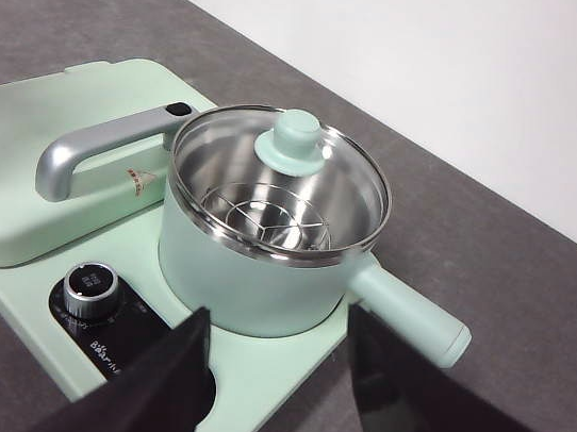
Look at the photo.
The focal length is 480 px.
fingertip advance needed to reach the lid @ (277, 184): 26.6 centimeters
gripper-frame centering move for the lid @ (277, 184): 0.1 centimeters to the left, then 5.2 centimeters down
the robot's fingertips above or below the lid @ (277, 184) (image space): below
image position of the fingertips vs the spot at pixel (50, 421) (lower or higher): higher
